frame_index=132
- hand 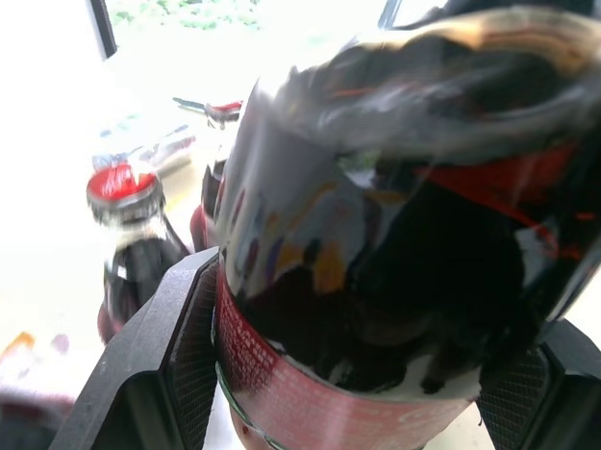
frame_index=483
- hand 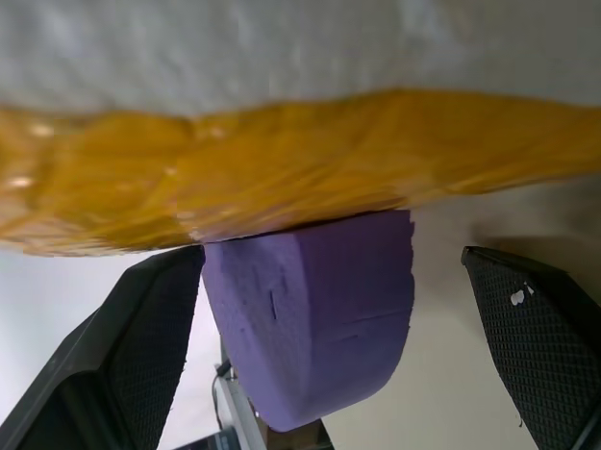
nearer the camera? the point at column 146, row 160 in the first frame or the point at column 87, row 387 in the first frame The point at column 87, row 387 in the first frame is closest.
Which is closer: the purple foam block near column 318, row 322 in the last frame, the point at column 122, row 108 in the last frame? Pretty sure it's the point at column 122, row 108 in the last frame.
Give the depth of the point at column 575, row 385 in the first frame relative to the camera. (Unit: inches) About 2.3 inches from the camera.
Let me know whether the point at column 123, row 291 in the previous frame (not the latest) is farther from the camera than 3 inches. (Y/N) Y.
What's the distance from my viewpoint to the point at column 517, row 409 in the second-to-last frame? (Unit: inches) The point at column 517, row 409 in the second-to-last frame sits about 2.6 inches away.
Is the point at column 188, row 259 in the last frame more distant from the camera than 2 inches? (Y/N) Y.
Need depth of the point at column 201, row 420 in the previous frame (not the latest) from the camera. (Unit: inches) Roughly 2.8 inches.
